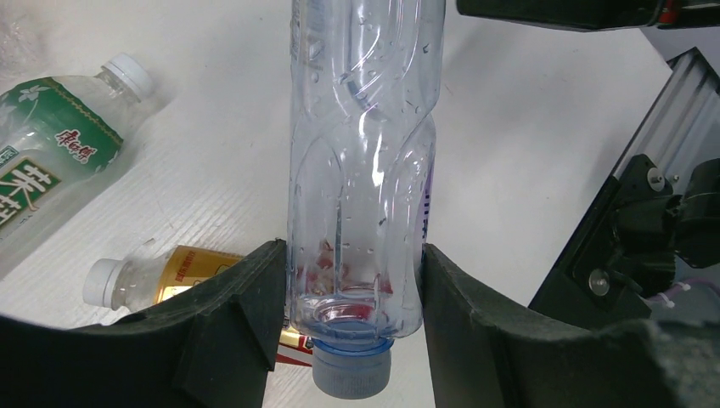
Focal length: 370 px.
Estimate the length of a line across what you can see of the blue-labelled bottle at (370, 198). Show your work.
Physical span: about 4.8 cm
Edge pixels: (289, 196), (428, 200)
Span in pixels = sqrt((428 - 289)^2 + (200 - 196)^2) = 139 px
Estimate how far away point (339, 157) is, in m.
0.118
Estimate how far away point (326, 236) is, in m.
0.121
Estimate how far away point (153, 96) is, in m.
0.289
